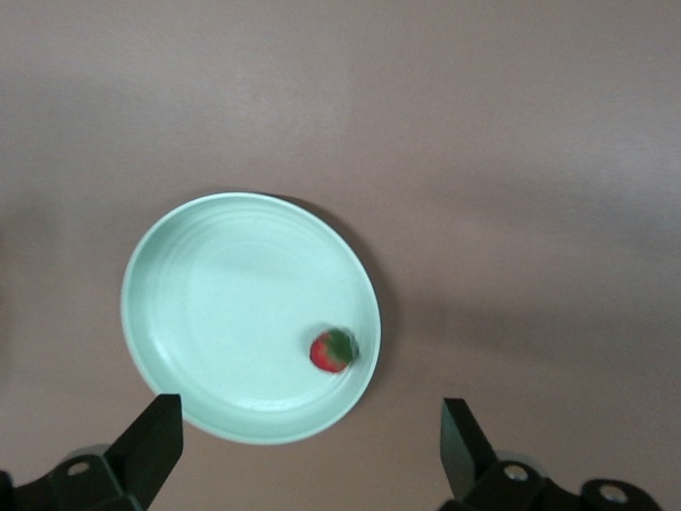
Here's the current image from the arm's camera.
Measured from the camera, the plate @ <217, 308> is 35.1 cm away.
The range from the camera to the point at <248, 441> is 34.9 cm.
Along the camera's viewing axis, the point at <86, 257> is 36.2 cm out.
